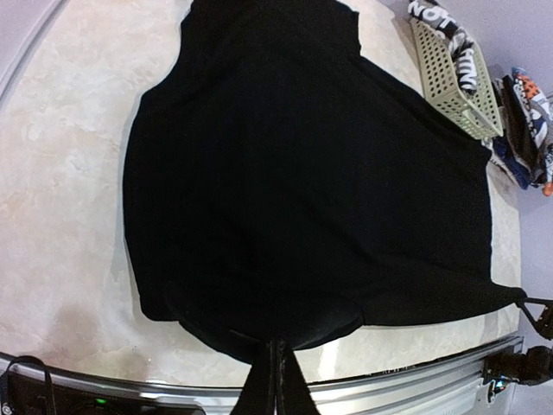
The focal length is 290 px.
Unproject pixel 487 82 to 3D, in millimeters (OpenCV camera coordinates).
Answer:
(516, -291, 541)

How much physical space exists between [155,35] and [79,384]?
1.198 feet

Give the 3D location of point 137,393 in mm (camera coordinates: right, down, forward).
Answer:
(-123, 172, 207)

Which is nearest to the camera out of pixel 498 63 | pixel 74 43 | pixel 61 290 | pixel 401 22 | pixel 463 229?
pixel 61 290

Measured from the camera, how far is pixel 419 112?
457 mm

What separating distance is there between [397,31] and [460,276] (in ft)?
1.65

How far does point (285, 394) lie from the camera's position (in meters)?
0.06

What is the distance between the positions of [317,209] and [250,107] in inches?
5.34

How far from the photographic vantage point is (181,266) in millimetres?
247

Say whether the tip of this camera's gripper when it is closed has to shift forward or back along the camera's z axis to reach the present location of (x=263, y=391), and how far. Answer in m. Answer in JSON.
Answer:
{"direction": "back", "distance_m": 0.029}

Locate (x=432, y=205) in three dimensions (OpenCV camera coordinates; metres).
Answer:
(0.259, 0.004, 0.435)

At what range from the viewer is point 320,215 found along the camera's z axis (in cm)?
32.6

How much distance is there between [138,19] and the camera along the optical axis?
0.897 ft

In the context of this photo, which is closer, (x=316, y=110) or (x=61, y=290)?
(x=61, y=290)

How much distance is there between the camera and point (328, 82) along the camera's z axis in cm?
37.3

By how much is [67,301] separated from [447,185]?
0.57 m

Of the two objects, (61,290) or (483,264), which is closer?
(61,290)

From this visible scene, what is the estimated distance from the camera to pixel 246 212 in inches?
11.37

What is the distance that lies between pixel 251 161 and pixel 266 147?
0.97 inches

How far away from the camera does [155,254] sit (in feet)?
0.79

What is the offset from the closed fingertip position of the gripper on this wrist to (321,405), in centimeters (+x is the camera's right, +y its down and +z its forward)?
(5.5, 18.3, 19.3)

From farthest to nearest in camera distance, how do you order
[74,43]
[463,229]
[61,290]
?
[463,229], [74,43], [61,290]

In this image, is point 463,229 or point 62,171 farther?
point 463,229

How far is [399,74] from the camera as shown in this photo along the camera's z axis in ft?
1.56

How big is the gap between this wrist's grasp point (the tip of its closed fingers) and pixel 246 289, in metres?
0.18

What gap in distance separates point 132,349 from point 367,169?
344mm

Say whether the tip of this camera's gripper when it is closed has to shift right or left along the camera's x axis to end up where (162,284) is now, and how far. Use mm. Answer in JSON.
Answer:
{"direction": "left", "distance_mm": 96}
